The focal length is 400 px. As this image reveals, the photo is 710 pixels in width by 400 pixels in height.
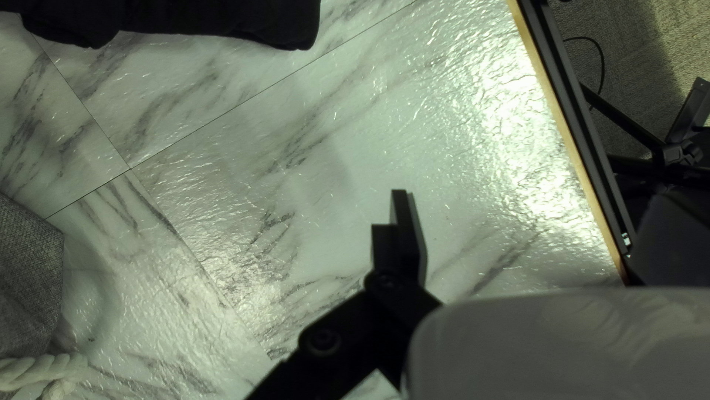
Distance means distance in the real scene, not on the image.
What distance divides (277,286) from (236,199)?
0.081 m

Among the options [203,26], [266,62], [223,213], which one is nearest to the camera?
[203,26]

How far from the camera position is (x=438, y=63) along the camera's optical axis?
0.304 m

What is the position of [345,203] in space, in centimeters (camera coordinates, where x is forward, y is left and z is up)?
(32.4, 0.9, 0.5)

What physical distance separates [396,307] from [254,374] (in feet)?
0.988

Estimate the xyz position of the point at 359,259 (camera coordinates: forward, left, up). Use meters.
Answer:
(0.336, -0.002, -0.042)

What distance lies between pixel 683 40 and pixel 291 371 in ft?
5.604

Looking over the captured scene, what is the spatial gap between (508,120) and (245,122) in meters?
0.207

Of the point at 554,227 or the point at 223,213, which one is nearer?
the point at 223,213

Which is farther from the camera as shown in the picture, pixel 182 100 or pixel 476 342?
pixel 182 100

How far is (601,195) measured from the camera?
1.143ft

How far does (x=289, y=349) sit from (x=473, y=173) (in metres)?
0.219

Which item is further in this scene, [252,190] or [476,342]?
[252,190]

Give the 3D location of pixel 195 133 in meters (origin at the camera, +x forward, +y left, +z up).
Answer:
(0.299, 0.121, 0.057)

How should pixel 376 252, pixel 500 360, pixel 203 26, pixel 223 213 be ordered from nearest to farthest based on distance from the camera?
pixel 500 360
pixel 376 252
pixel 203 26
pixel 223 213

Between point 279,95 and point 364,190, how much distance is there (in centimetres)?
9.8

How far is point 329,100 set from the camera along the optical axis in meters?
0.303

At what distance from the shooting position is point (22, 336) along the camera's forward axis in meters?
0.252

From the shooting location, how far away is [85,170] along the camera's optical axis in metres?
0.296

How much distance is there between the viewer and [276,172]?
0.312 metres

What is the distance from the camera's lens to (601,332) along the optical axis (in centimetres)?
6.9

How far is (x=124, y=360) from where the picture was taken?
0.334m

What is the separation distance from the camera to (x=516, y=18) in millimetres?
302
